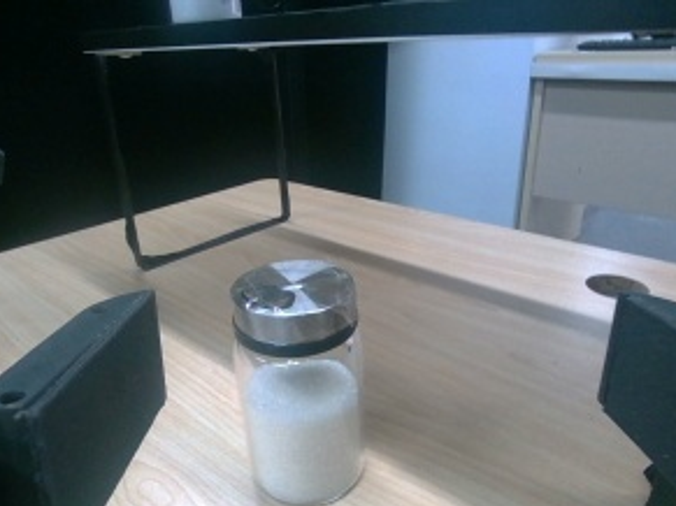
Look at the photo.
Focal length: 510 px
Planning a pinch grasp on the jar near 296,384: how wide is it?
7.4 cm
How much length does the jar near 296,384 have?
15.4 cm
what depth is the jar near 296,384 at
28.8 cm
